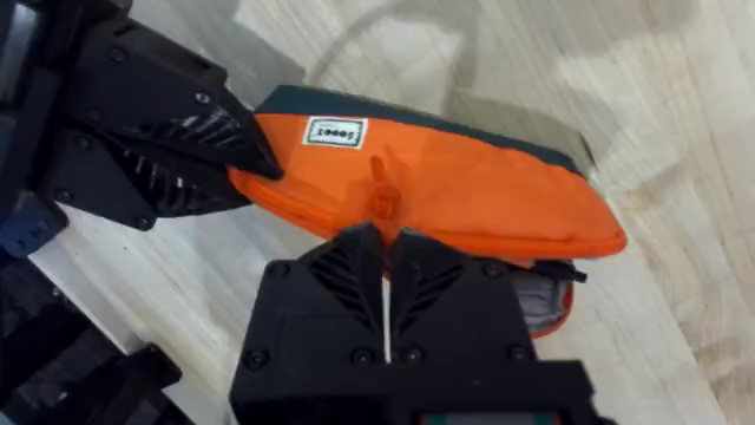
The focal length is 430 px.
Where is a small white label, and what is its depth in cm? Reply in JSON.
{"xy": [334, 131], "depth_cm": 25.5}
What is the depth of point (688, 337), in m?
0.323
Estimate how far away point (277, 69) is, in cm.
28.6
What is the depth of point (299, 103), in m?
0.270
